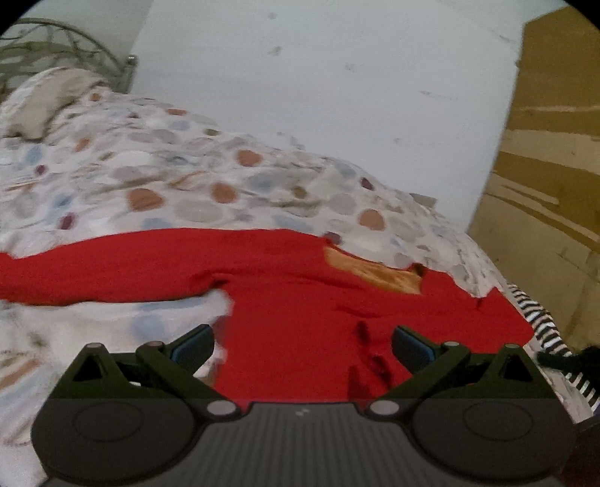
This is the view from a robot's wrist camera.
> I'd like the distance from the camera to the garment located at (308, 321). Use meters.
Approximately 0.256 m.
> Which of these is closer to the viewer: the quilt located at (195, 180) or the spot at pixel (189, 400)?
The spot at pixel (189, 400).
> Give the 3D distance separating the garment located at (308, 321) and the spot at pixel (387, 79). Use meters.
Approximately 1.470 m.
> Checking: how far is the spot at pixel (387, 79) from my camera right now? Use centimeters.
Approximately 121.1 cm.
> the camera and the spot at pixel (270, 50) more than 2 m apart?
No.
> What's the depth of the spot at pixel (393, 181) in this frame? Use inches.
Approximately 56.5 in.
